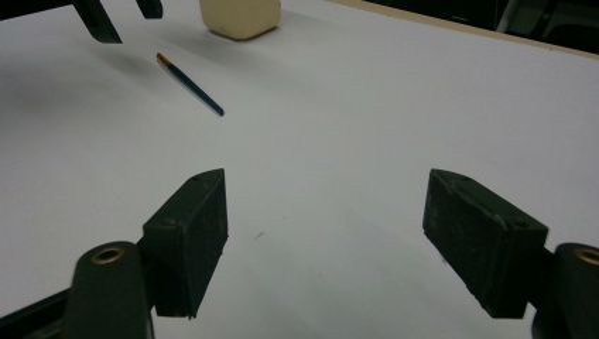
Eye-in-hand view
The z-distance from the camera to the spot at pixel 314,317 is 15 centimeters.
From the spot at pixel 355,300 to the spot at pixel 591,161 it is 21 centimeters.
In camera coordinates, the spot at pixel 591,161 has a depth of 22 centimeters.
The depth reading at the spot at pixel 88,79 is 31 centimeters.
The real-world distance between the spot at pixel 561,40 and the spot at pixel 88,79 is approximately 116 centimeters.
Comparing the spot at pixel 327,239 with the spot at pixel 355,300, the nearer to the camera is the spot at pixel 355,300.
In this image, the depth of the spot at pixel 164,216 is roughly 7 centimeters.
